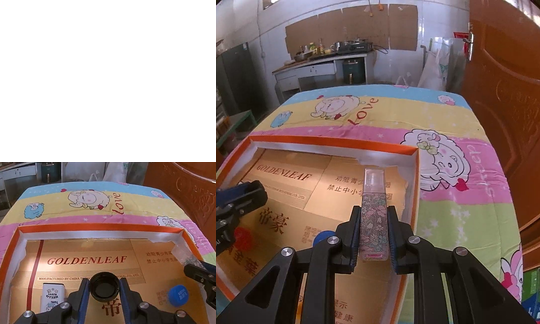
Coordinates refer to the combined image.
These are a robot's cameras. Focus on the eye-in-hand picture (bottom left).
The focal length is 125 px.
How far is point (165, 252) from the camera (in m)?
0.200
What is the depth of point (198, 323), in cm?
12.1
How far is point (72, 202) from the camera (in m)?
0.280
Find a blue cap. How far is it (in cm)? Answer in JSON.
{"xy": [178, 295], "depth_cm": 13.5}
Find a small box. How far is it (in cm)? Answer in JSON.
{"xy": [52, 297], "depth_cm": 11.7}
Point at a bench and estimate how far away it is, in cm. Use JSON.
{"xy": [90, 209], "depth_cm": 26.6}
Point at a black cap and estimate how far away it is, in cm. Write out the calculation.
Position in the image: (104, 288)
Edge pixels: (104, 271), (104, 302)
Apparent span = 302 - 271 = 31 px
Physical span: about 3.1 cm
Distance from the camera = focal length * physical span / apparent span = 125 * 3.1 / 31 = 12.5 cm
